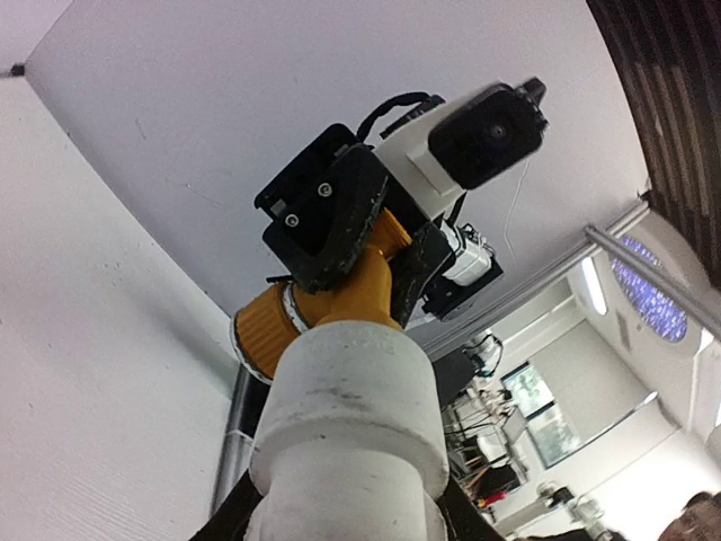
depth of the point at 435,104	0.25 m
depth of the point at 60,147	0.52 m
depth of the point at 219,369	0.62 m
depth of the point at 593,402	3.51 m
depth of the point at 534,313	4.41 m
depth of the point at 616,382	3.45 m
